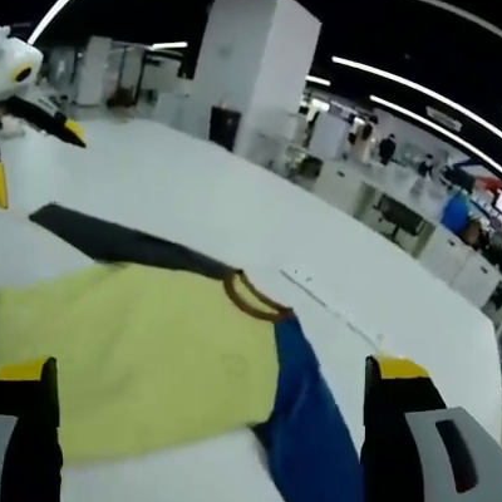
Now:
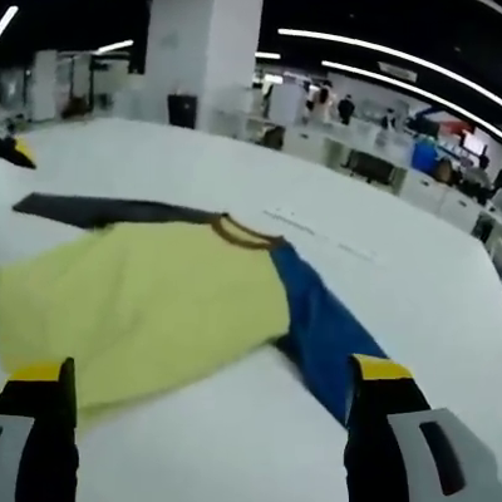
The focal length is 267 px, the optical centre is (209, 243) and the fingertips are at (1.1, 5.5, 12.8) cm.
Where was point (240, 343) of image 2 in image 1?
[219, 420]
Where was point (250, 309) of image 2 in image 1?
[237, 386]
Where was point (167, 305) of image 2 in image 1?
[159, 368]
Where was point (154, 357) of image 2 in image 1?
[136, 420]
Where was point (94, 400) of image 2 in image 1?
[74, 450]
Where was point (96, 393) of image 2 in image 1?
[76, 445]
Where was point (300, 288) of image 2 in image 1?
[294, 371]
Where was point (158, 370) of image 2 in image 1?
[136, 434]
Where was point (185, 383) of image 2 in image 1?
[159, 451]
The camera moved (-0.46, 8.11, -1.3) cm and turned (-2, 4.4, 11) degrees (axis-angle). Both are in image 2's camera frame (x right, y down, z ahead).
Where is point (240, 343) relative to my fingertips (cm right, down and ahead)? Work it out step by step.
Match in image 1: (219, 420)
Lens distortion: too large to triangulate
Depth: about 27.1 cm
Right of the camera: about 3.3 cm
Down from the camera: about 10.7 cm
From the fingertips = (right, down, depth) - fingertips = (3.3, 10.7, 27.1) - (1.1, 5.5, 12.8) = (2.2, 5.2, 14.3) cm
Between the fingers? no
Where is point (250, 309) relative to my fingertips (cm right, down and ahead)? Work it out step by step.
Match in image 1: (237, 386)
Lens distortion: too large to triangulate
Depth: about 31.6 cm
Right of the camera: about 5.0 cm
Down from the camera: about 8.0 cm
From the fingertips = (right, down, depth) - fingertips = (5.0, 8.0, 31.6) - (1.1, 5.5, 12.8) = (3.9, 2.5, 18.8) cm
Between the fingers? no
